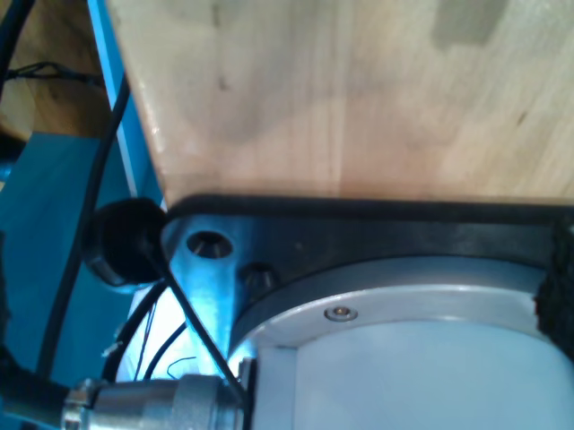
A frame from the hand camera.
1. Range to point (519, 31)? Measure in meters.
0.097m
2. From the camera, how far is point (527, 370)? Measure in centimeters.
13.2cm
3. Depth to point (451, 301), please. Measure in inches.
5.3in
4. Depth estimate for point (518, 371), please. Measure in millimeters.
131mm
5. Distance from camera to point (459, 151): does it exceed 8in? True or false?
false
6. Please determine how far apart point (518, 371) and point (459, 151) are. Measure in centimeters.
5.5cm
